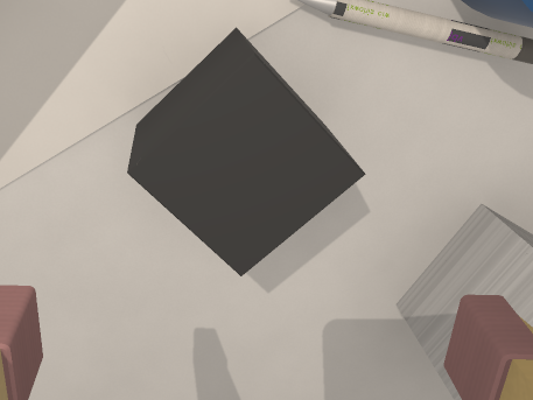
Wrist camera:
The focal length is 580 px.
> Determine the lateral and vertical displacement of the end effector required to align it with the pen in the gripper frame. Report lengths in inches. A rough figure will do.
3 in right and 1 in up
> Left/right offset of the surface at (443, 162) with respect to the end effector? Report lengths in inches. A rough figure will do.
4 in right
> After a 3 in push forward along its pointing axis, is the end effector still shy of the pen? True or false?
True
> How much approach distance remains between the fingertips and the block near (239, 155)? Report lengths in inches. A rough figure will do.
Approx. 3 in
